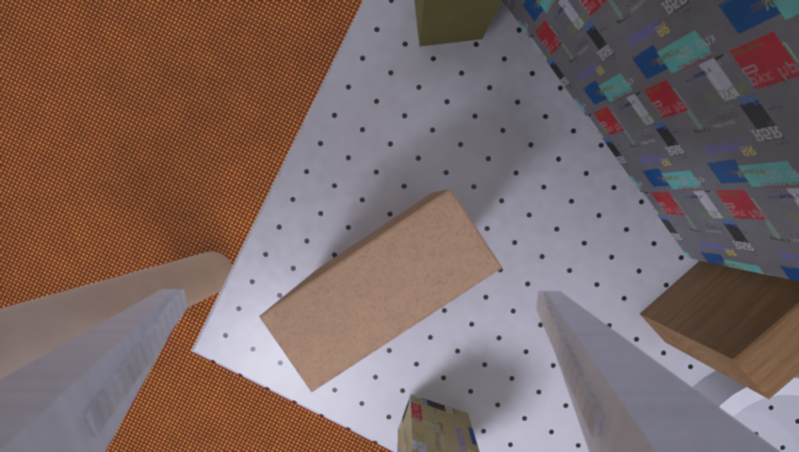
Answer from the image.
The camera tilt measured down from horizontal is 87 degrees.
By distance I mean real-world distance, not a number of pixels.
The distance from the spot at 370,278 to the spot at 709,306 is 17 centimeters.
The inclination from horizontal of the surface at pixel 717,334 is 90 degrees.
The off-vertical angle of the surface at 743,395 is 89 degrees.
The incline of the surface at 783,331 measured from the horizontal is 0 degrees.
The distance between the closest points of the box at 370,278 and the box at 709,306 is 11 centimeters.
